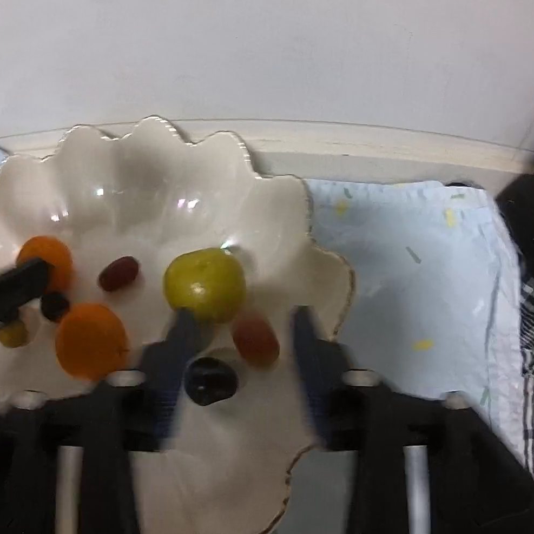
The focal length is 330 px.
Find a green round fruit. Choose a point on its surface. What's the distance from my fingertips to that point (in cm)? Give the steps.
Where the fingertips would meet: at (245, 316), depth ≈ 12.9 cm
Green round fruit: at (205, 281), depth ≈ 17.7 cm
Ahead = object depth - fingertip depth = 17.7 - 12.9 = 4.8 cm
Right of the fingertips ≈ -2.1 cm
Down from the fingertips ≈ -0.6 cm
Distance = √(ahead² + right² + down²) = √(4.8² + (-2.1)² + (-0.6)²) = 5.3 cm
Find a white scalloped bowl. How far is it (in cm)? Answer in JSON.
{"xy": [151, 196], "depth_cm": 24.2}
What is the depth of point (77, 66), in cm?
20.6
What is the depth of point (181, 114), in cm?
24.7
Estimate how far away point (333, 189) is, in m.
0.271
